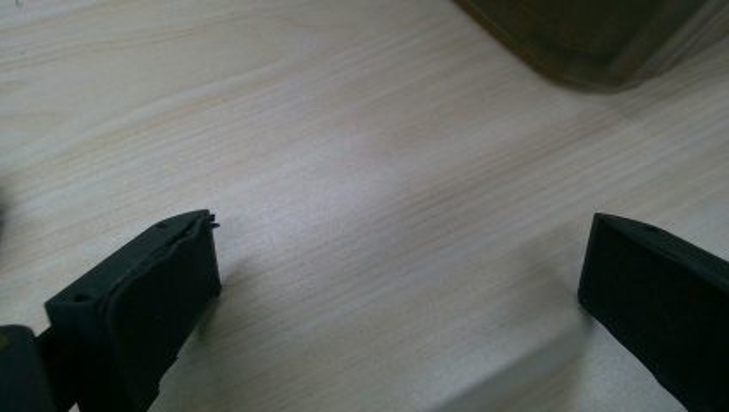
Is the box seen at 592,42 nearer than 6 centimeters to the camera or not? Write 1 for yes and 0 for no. 0
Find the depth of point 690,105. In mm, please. 128 millimeters
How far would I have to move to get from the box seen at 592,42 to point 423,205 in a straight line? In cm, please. 8.9 centimeters
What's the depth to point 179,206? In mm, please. 108 millimeters
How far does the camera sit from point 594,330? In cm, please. 9.5 centimeters
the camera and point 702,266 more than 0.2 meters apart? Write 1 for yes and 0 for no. 0
